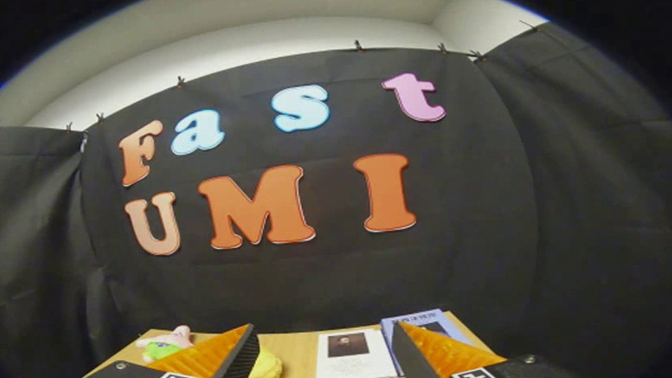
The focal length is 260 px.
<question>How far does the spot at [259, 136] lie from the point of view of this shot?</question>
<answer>~849 mm</answer>
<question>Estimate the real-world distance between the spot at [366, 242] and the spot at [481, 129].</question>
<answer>~633 mm</answer>
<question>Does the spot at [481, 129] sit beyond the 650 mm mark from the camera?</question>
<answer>Yep</answer>
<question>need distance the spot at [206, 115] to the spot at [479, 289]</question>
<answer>~1222 mm</answer>
